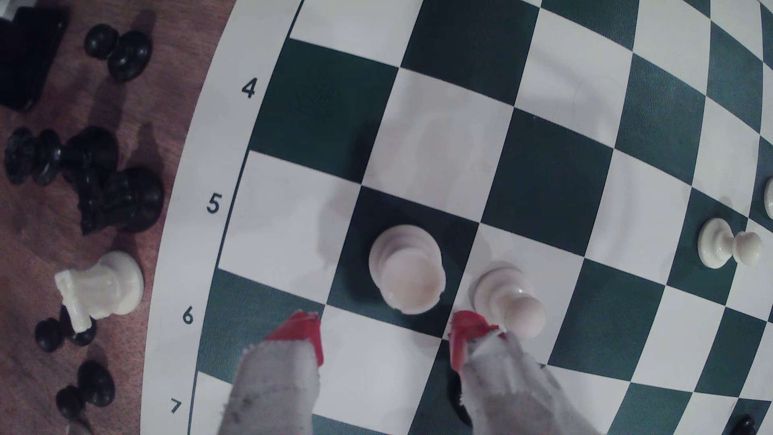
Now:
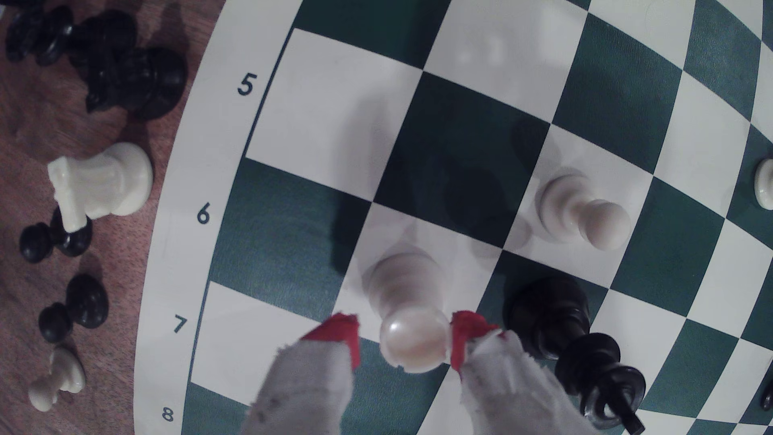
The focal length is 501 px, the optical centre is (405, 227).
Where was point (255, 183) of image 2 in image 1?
[228, 290]
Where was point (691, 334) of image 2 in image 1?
[638, 395]
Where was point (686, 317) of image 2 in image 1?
[630, 381]
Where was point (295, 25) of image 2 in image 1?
[250, 148]
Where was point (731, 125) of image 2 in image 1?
[669, 192]
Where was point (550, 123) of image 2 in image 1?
[479, 223]
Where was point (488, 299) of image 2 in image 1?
[433, 382]
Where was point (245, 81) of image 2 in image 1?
[212, 200]
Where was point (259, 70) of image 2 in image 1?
[222, 190]
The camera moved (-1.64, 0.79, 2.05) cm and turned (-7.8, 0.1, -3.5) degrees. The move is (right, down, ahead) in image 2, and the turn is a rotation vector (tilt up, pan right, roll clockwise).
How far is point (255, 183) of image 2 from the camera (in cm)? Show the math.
Match in image 1: (228, 290)
Lens distortion: too large to triangulate
Estimated depth ≈ 12.7 cm
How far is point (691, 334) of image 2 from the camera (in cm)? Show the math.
Match in image 1: (638, 395)
Lens distortion: too large to triangulate
Estimated depth ≈ 14.3 cm
